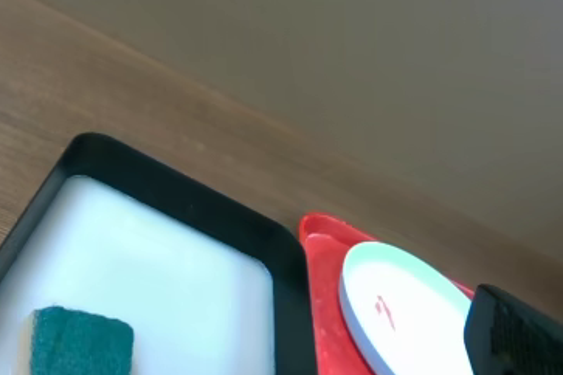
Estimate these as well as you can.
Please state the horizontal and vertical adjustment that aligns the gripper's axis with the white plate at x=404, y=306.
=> right 0.168 m, down 0.262 m
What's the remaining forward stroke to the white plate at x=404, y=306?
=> roughly 0.266 m
